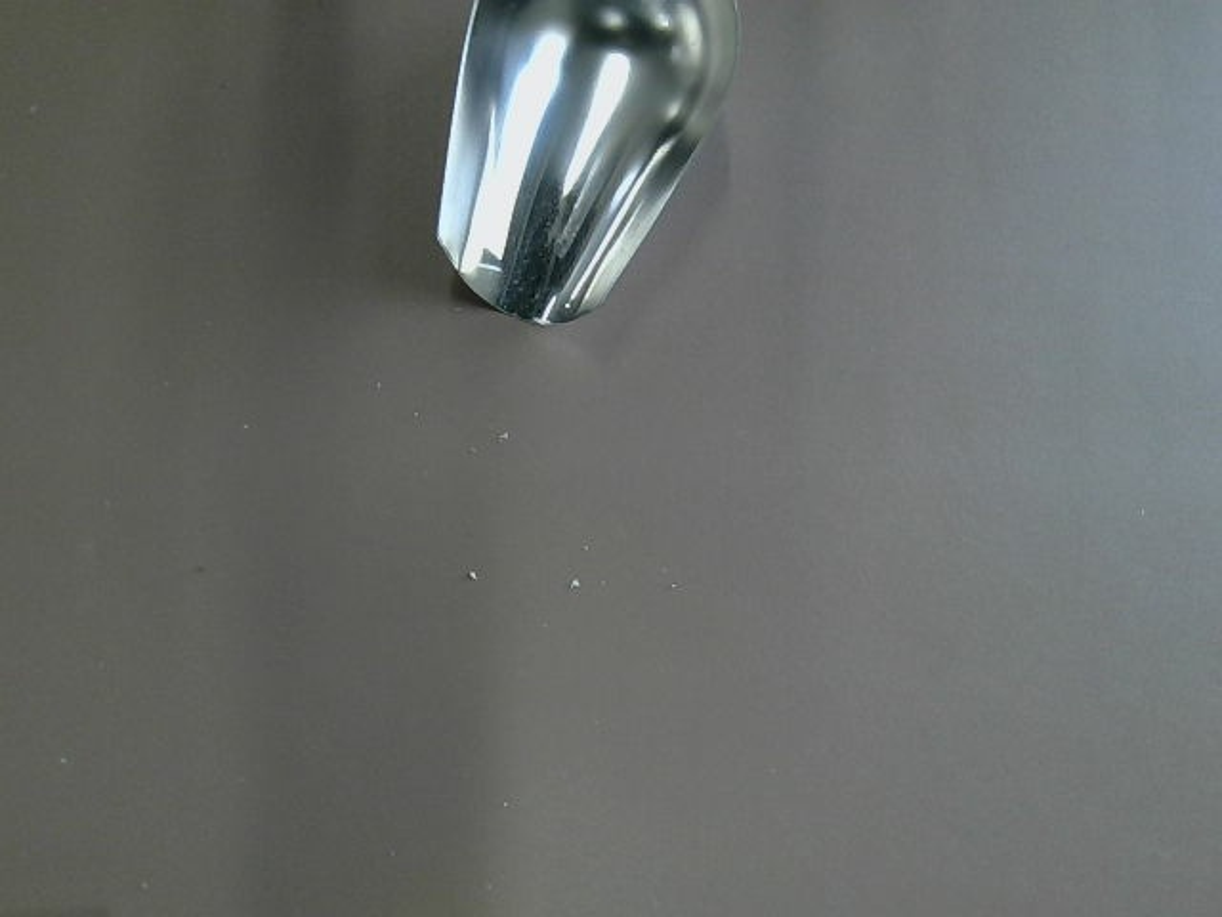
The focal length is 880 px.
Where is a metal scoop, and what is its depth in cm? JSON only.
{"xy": [587, 104], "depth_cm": 33.4}
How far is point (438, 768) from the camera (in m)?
0.339
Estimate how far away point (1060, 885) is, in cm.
33.6
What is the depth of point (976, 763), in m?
0.339
